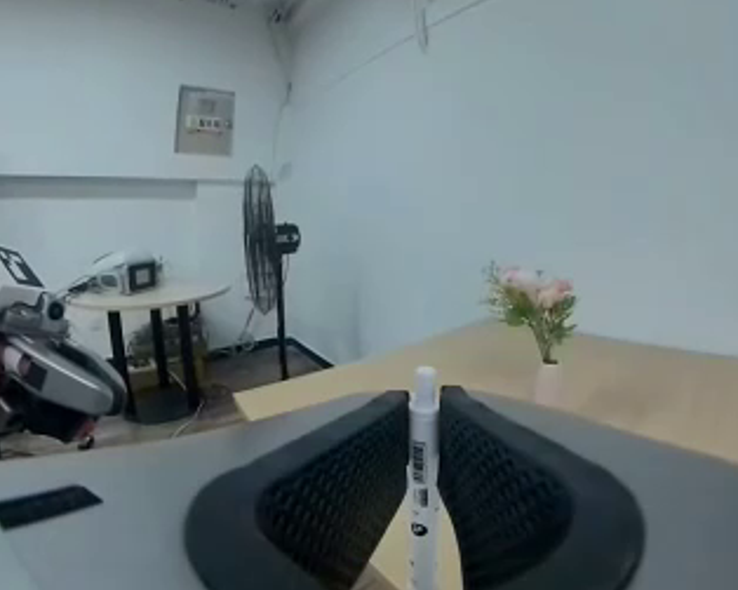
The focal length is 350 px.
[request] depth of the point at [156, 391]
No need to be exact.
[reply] The point at [156, 391] sits about 220 centimetres away.
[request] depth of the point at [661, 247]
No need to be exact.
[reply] The point at [661, 247] sits about 83 centimetres away.
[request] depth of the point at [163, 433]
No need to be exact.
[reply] The point at [163, 433] sits about 181 centimetres away.
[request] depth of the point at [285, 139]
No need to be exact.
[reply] The point at [285, 139] sits about 270 centimetres away.
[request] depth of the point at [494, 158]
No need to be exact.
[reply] The point at [494, 158] sits about 124 centimetres away.
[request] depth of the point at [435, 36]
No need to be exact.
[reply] The point at [435, 36] sits about 135 centimetres away.
